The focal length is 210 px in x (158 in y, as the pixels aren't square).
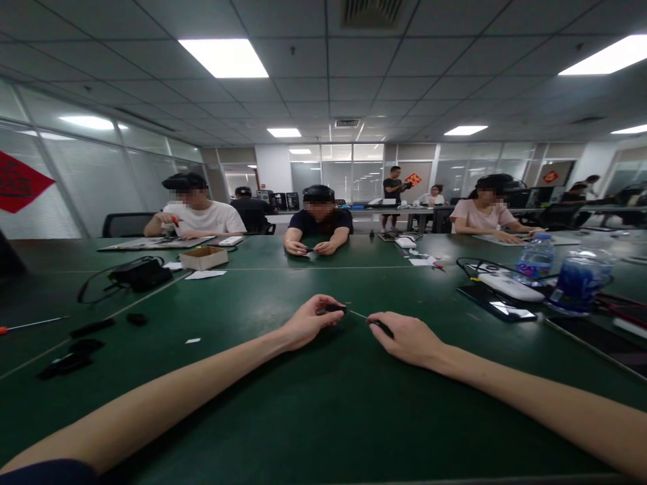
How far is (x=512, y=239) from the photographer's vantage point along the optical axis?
1050mm

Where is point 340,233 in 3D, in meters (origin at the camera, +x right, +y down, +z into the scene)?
(0.092, -0.060, 1.100)

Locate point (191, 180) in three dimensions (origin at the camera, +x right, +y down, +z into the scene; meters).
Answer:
(-0.834, -0.522, 1.380)

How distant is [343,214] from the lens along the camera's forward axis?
131.3 cm

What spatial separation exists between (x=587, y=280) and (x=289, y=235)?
1020 millimetres

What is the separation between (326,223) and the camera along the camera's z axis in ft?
4.18

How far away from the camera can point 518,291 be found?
49.0 cm

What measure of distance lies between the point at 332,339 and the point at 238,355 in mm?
159

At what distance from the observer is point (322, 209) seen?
4.091 ft

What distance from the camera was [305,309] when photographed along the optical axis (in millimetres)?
389

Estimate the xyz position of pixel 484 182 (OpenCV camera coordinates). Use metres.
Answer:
(1.075, -0.531, 1.337)

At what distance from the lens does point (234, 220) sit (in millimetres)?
1560

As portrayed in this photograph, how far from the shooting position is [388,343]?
0.33 meters

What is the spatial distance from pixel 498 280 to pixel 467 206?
1104 mm

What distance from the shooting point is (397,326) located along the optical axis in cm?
32.8
